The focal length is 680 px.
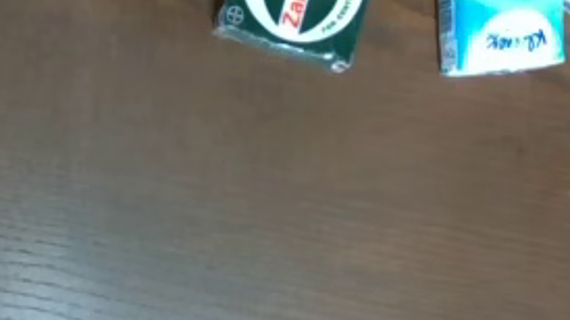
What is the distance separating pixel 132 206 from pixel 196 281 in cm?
4.9

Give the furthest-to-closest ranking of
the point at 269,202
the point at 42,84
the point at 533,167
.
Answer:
the point at 533,167 > the point at 269,202 > the point at 42,84

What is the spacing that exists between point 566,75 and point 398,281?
135 mm

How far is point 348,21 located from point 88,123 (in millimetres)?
127

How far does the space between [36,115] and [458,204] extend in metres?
0.212

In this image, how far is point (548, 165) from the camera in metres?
0.360

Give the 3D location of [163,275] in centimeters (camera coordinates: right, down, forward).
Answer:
(-6.0, 5.6, 32.3)

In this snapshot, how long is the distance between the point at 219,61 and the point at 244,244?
8.9 cm

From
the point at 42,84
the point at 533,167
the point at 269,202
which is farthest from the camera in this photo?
the point at 533,167

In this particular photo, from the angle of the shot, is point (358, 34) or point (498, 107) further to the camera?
point (498, 107)

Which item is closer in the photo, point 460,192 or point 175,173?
point 175,173

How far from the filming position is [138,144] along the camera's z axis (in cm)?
31.6

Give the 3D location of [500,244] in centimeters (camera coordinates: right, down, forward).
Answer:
(11.1, 4.4, 35.8)

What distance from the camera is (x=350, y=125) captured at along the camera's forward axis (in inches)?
13.26

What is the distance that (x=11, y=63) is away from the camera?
0.302 m

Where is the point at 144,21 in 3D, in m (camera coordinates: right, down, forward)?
(-0.066, -0.064, 0.313)

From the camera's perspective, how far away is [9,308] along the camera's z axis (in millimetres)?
308

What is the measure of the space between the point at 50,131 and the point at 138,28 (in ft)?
0.207

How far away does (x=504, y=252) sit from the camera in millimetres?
359

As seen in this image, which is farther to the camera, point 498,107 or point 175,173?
point 498,107

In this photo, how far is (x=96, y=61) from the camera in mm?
310

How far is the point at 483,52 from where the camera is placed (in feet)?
1.039

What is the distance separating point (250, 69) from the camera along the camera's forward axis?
32.5 cm
